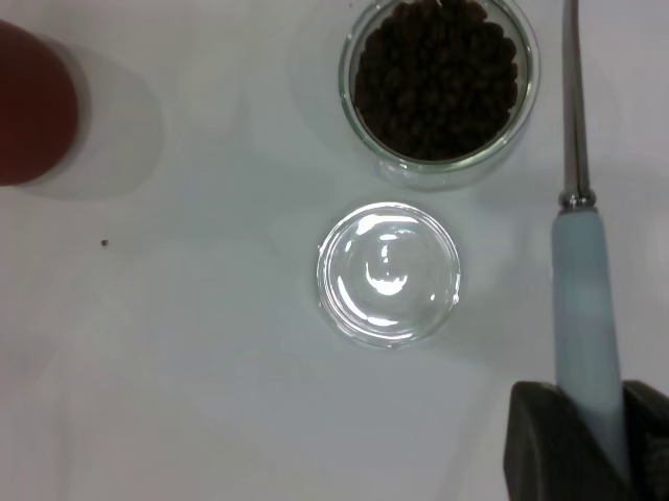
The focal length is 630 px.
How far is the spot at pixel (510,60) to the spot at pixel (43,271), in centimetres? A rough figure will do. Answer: roughly 30 cm
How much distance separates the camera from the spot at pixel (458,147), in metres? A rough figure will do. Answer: roughly 0.31 m
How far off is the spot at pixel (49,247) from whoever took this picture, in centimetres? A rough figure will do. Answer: roughly 40 cm
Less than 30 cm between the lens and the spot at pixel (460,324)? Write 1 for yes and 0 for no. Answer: 0
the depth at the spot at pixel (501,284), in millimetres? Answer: roughly 360 mm
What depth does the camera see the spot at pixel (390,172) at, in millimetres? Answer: roughly 368 mm
